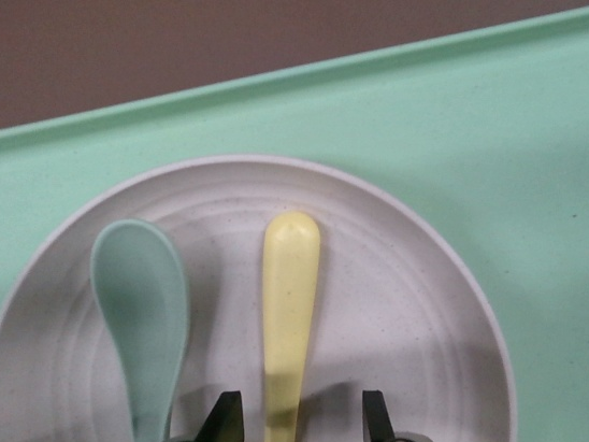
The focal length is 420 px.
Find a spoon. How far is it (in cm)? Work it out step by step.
Pixel: (139, 280)
Endpoints: (124, 219), (170, 414)
Span in the image = sqrt((170 - 124)^2 + (414 - 219)^2) = 200 px
Real span ≈ 7.7 cm
Depth = focal length * real span / span in the image = 420 * 7.7 / 200 = 16.2 cm
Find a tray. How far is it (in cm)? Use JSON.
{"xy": [521, 133], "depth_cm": 16.9}
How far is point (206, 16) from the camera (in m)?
0.172
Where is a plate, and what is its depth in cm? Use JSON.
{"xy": [406, 328], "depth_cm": 17.1}
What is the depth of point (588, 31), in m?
0.165
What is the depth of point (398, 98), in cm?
16.9
